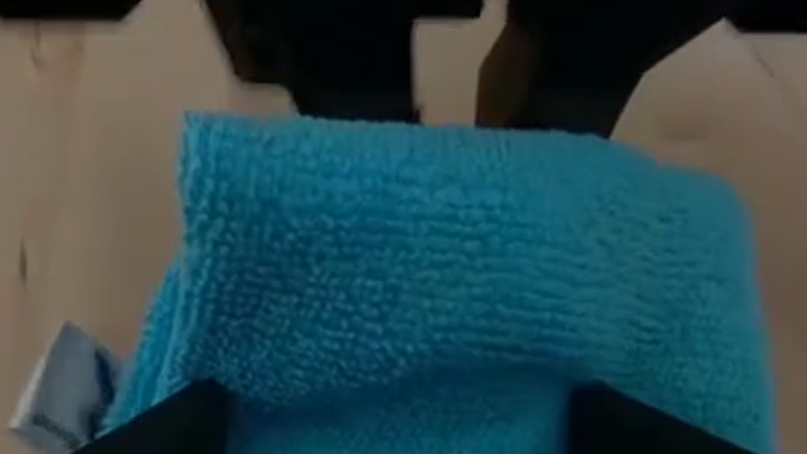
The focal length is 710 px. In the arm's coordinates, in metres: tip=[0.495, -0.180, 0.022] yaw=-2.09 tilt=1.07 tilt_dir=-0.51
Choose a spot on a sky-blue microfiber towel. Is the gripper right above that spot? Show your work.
Sky-blue microfiber towel: pixel (430, 273)
Spot straight below the gripper: (411, 424)
Error right in the image ~ 0.002 m
Error up in the image ~ 0.008 m
Image right, in the arm's axes = (cos(yaw), sin(yaw)) = (cos(-2.09), sin(-2.09)) = (-0.496, -0.868)
Image up, in the arm's axes = (-sin(yaw), cos(yaw)) = (0.868, -0.496)
Move = error right * image right + error up * image up = 0.002 * (-0.496, -0.868) + 0.008 * (0.868, -0.496) = (0.006, -0.006) m
Goal = tip + move = (0.495, -0.180) + (0.006, -0.006) = (0.501, -0.186) m
Length of the move = sqrt(0.006**2 + (-0.006)**2) = 0.008 m
Lined up (within 0.02 m)? 0.008 < 0.02, so yes
